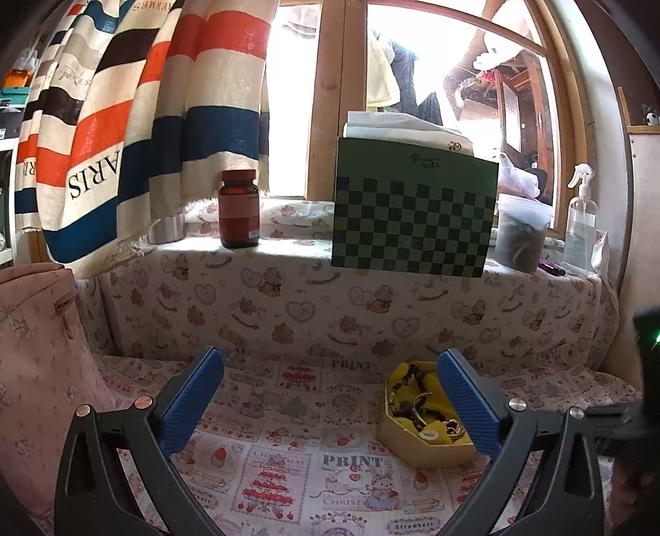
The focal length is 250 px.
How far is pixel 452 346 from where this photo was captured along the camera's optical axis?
0.313 metres

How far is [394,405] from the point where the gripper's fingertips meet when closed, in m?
0.132

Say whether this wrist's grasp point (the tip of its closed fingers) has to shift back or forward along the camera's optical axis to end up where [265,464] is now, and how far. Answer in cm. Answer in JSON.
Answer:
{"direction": "forward", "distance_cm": 3.7}

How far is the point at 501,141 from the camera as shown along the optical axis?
0.793 metres

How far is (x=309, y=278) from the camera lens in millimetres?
295

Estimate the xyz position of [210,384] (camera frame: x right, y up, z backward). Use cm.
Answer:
(-4.7, -4.4, -8.8)

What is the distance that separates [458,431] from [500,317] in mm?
178

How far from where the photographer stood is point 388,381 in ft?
0.773

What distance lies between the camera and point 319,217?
37.9cm

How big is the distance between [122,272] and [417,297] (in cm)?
44.3

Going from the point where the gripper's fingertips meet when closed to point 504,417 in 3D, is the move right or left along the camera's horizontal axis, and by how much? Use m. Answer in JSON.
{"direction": "right", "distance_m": 0.055}

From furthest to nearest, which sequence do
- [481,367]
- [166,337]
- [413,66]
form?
1. [413,66]
2. [166,337]
3. [481,367]

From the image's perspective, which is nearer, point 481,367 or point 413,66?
point 481,367

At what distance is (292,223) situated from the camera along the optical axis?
1.253 ft

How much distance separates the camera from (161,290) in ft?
1.047

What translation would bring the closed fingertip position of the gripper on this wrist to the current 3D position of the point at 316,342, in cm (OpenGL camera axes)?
(-1.5, -5.2, -19.2)

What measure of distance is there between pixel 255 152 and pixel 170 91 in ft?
0.478

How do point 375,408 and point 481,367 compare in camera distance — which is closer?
point 375,408

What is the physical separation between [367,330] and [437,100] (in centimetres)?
75.8

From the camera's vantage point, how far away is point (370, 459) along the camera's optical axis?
18.1 centimetres

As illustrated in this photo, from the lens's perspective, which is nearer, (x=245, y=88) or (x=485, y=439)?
(x=485, y=439)

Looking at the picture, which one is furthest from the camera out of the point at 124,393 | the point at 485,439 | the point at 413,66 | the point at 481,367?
the point at 413,66

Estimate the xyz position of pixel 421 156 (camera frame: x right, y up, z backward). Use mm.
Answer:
(91, 115, -214)

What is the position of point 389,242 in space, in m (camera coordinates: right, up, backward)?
(0.062, 0.034, -0.249)

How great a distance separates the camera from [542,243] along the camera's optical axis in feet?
0.904

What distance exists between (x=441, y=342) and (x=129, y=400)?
0.410m

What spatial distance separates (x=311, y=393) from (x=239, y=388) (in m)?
0.086
